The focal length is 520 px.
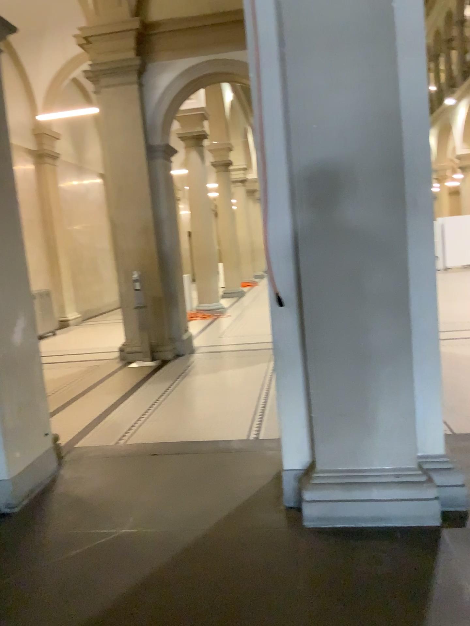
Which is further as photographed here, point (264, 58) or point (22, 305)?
point (22, 305)

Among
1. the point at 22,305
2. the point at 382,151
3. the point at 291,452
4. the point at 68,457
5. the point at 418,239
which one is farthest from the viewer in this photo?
the point at 68,457

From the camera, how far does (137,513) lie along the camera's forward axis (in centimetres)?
315

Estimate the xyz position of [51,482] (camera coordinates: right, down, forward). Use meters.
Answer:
(-1.31, 1.26, 3.74)

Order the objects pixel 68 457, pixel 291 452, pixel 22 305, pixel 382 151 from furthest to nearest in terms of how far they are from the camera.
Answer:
pixel 68 457 → pixel 22 305 → pixel 291 452 → pixel 382 151

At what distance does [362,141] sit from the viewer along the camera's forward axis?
265cm

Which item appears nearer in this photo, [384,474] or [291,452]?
[384,474]

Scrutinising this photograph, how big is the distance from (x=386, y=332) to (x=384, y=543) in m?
1.06

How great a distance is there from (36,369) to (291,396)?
1907mm

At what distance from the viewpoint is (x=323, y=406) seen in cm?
285

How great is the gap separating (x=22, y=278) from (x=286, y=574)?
255 cm

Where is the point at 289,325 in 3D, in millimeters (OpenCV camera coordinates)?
(309, 108, 2939)

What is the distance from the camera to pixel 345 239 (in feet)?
8.93

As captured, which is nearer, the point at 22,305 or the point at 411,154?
the point at 411,154

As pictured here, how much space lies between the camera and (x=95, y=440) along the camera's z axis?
4418 mm

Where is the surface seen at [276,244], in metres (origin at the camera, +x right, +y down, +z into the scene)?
(0.24, -0.34, 2.91)

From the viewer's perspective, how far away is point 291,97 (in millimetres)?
2676

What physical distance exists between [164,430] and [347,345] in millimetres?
2281

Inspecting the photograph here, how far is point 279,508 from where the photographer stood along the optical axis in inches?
120

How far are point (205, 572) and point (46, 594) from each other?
75 centimetres

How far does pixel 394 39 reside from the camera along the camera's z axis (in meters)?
2.61

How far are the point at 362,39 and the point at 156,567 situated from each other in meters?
2.82

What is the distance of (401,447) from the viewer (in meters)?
2.86
